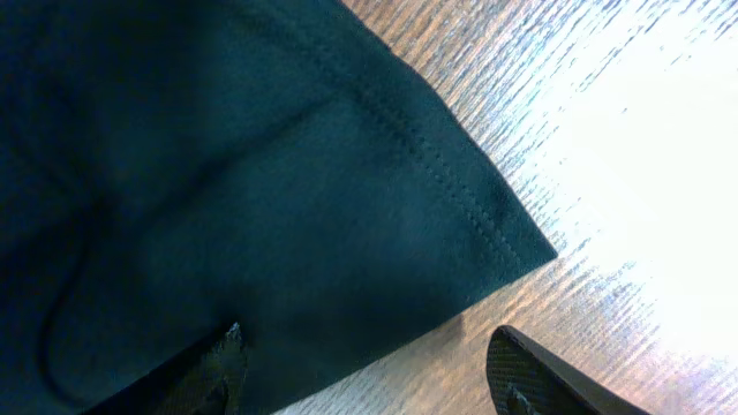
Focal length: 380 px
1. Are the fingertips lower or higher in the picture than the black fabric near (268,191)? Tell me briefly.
The fingertips are lower in the picture.
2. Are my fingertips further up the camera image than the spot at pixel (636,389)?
Yes.
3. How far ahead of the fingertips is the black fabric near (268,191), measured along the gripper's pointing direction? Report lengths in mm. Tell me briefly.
Around 16 millimetres forward.
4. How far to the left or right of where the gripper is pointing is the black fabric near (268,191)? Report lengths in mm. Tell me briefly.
Estimate: 25 millimetres to the left.
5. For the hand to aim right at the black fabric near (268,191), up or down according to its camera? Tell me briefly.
Needs to go up.
